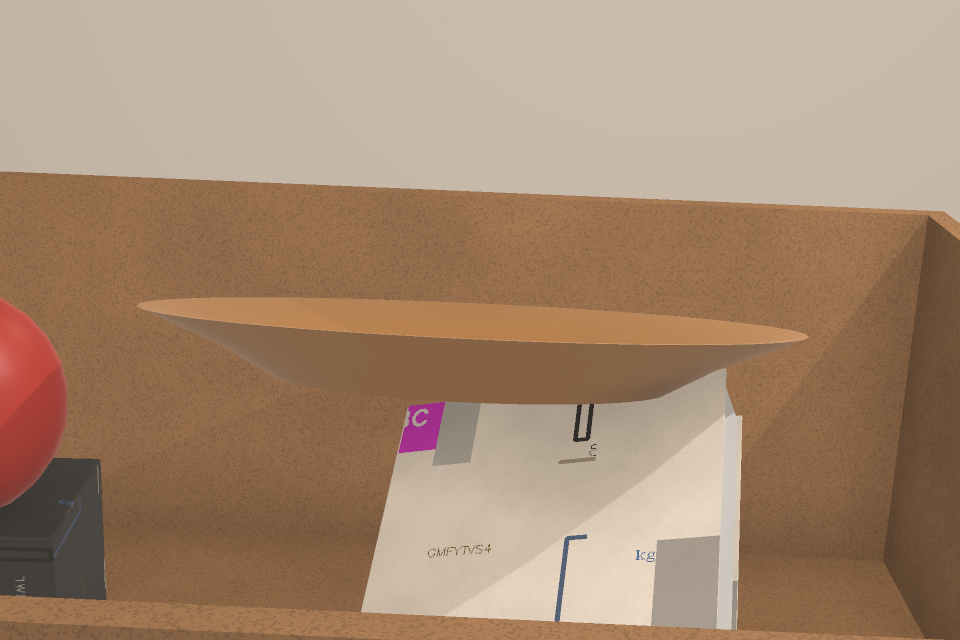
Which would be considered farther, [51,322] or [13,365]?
[51,322]

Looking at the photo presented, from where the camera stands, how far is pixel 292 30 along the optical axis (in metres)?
3.989

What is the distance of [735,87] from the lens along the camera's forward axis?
3.938 meters

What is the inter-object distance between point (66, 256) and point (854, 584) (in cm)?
38.6

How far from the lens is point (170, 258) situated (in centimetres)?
64.3

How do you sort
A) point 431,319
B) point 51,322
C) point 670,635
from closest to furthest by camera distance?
1. point 670,635
2. point 431,319
3. point 51,322

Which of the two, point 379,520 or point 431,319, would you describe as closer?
point 431,319

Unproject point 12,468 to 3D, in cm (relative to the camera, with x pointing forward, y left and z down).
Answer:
(48.2, 15.7, 5.0)

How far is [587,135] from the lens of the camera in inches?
157.78

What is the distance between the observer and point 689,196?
13.234ft

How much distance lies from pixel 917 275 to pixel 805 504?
119 mm

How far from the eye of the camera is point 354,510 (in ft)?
2.216

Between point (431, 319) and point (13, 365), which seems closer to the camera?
point (13, 365)

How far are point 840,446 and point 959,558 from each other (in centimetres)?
10.4

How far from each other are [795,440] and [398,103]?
3450 mm

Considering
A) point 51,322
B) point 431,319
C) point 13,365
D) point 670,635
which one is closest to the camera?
point 670,635

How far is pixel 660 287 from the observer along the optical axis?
640 millimetres

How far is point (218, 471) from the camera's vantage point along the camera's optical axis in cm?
67.2

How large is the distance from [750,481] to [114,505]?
30.0 centimetres

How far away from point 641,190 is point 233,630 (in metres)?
3.838

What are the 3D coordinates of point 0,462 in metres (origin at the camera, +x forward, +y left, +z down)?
(0.477, 0.160, 0.048)

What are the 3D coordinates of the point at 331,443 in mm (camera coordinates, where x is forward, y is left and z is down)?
(666, 69, 58)

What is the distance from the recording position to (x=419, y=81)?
4.002 meters
